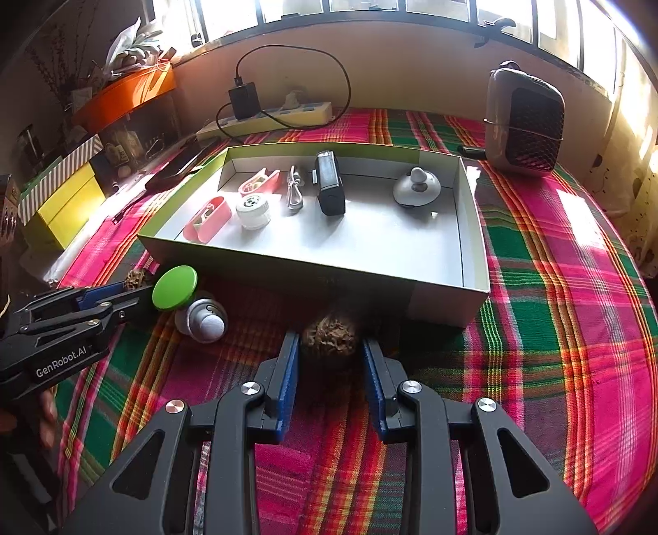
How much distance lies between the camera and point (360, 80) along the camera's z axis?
37.9cm

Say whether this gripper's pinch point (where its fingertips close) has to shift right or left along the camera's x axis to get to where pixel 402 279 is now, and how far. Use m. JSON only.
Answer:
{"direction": "right", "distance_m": 0.033}

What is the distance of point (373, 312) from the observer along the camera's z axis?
0.132 m

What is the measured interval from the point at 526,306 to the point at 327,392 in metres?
0.136

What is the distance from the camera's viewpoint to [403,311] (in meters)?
0.129

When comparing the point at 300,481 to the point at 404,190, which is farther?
the point at 404,190

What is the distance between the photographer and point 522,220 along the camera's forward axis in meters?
0.179

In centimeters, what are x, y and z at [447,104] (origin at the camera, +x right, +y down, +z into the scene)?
(23.8, -33.9, 37.2)

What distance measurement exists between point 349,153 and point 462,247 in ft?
0.428

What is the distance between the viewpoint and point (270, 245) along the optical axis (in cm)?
18.3

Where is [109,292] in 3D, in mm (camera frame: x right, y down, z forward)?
(-163, 12, 137)

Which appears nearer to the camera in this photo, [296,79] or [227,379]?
[227,379]

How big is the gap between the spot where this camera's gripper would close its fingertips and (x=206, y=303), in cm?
7.3

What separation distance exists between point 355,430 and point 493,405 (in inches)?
2.53

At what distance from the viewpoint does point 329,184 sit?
17.7cm

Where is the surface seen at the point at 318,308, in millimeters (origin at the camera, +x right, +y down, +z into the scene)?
(-5, 19, 144)

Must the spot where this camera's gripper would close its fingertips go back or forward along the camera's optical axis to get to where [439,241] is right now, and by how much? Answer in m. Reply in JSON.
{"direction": "forward", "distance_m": 0.039}

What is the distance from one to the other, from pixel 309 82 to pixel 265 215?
39.9 cm

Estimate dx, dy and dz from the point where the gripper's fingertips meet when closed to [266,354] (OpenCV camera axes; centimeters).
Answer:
(-3.4, 0.6, 0.2)

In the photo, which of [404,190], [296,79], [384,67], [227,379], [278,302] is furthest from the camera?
[296,79]

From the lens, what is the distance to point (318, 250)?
175 mm

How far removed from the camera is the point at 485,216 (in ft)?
0.605

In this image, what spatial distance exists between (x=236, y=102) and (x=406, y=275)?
0.426 metres

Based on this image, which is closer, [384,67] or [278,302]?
[278,302]

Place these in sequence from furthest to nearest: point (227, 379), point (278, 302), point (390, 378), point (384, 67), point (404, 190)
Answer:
point (384, 67) → point (404, 190) → point (278, 302) → point (227, 379) → point (390, 378)

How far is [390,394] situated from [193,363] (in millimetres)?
115

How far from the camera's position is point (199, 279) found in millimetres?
169
